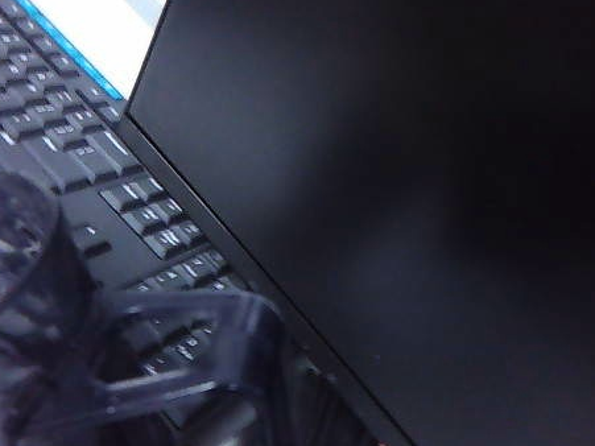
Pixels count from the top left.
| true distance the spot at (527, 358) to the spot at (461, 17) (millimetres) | 113 |
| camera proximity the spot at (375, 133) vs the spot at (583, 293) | spot at (583, 293) |
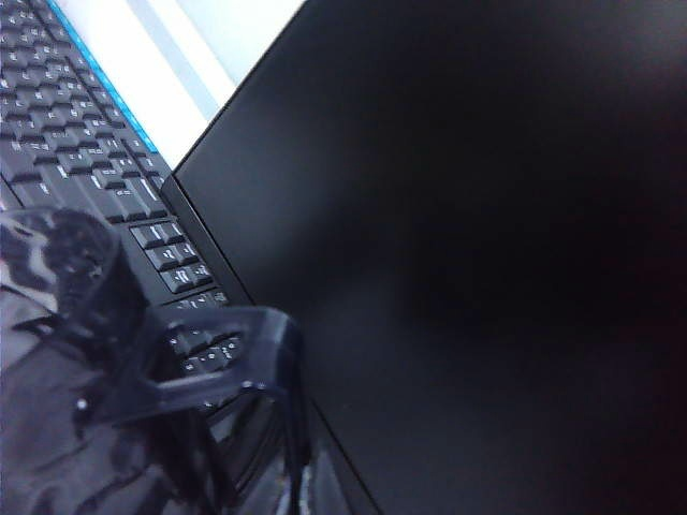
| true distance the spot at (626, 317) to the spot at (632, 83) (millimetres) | 84 |
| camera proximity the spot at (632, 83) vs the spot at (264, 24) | spot at (632, 83) |
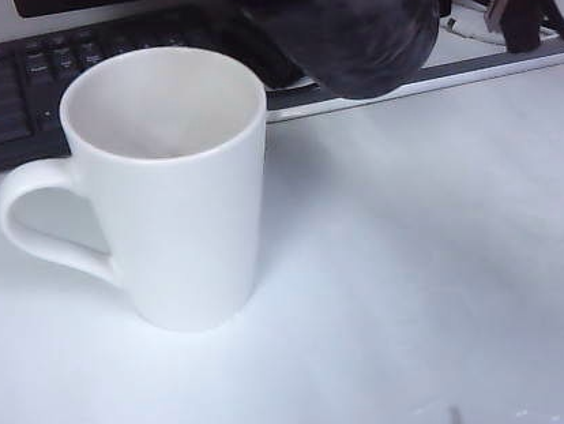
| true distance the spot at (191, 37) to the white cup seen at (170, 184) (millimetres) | 269 |
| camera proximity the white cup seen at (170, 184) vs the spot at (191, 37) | white cup seen at (170, 184) |
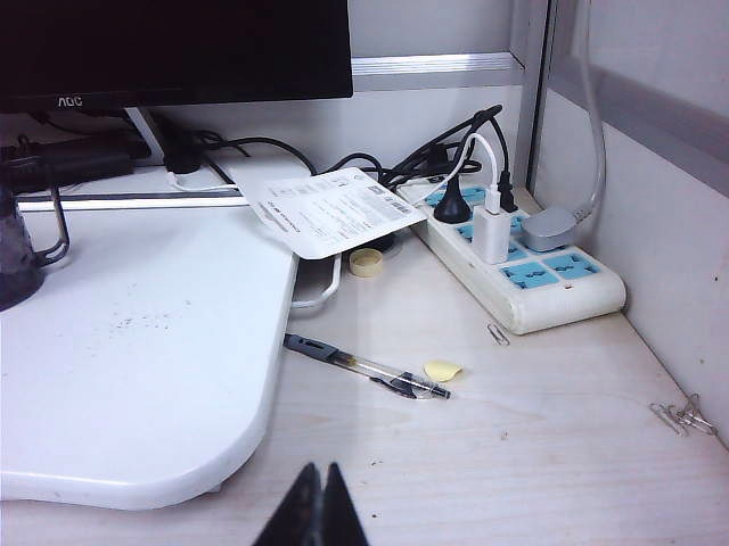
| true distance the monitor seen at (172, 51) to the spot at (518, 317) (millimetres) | 383 |
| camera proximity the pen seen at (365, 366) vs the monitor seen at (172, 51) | pen |
